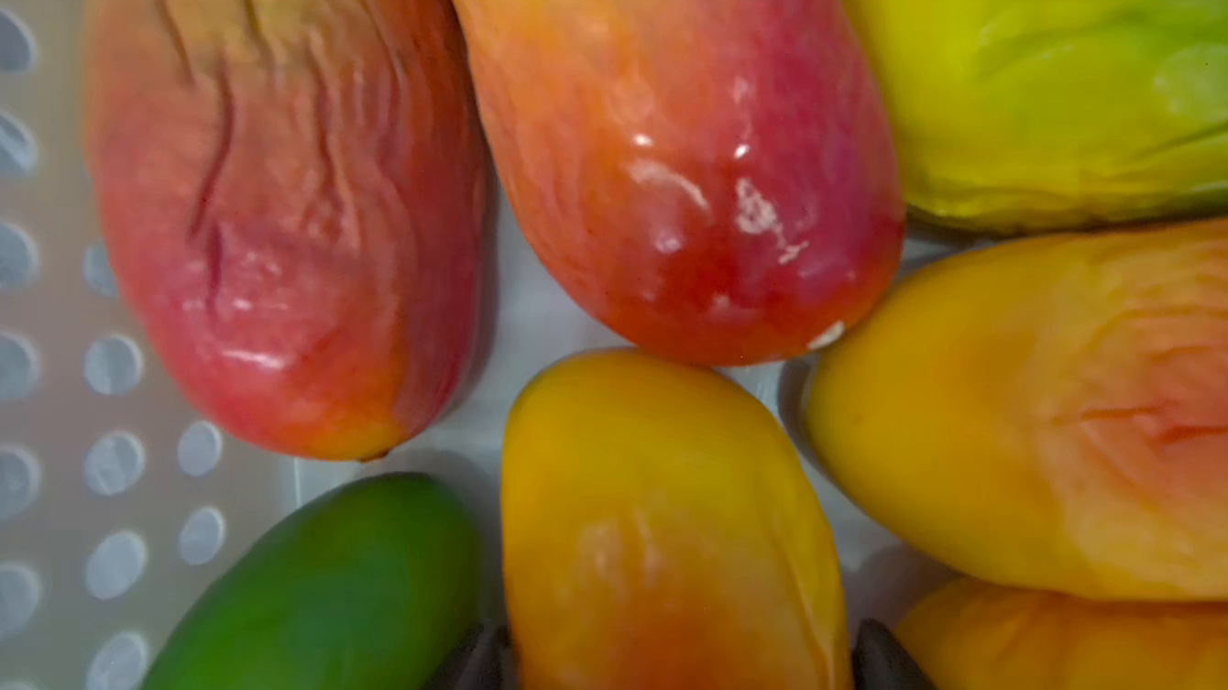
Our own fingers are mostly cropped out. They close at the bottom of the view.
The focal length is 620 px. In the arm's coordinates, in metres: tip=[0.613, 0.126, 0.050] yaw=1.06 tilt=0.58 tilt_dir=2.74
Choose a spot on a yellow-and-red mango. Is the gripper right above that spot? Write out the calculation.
Yellow-and-red mango: at (664, 531)
Spot straight below the gripper: (683, 656)
Gap right in the image ≈ -0.001 m
Gap up in the image ≈ 0.021 m
Image right, in the arm's axes = (cos(yaw), sin(yaw)) = (cos(1.06), sin(1.06)) = (0.489, 0.872)
Image up, in the arm's axes = (-sin(yaw), cos(yaw)) = (-0.872, 0.489)
Move = gap right · image right + gap up · image up = -0.001 · (0.489, 0.872) + 0.021 · (-0.872, 0.489) = (-0.019, 0.009) m
Goal = tip + move = (0.613, 0.126) + (-0.019, 0.009) = (0.594, 0.135) m
Length of the move = √((-0.019)² + 0.009²) = 0.021 m
Lined up (within 0.02 m)? 0.021 ≥ 0.02, so no
